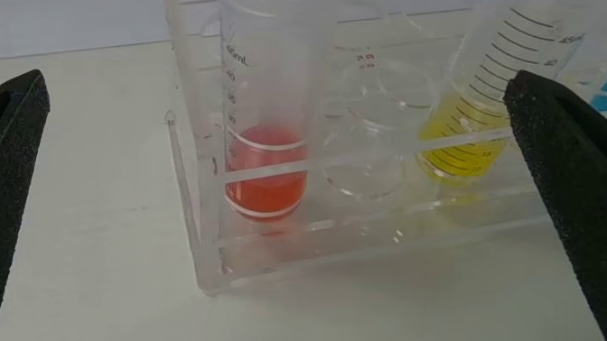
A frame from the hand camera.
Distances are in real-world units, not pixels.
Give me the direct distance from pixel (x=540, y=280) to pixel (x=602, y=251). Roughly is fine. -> 6 inches
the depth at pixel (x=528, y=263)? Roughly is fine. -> 10 inches
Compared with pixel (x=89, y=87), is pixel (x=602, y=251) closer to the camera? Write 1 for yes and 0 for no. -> 1
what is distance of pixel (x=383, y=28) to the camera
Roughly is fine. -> 13 inches
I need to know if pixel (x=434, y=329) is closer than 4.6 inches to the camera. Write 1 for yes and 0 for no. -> 0
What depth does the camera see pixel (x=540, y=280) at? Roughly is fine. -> 9 inches
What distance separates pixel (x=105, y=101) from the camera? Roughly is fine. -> 11 inches
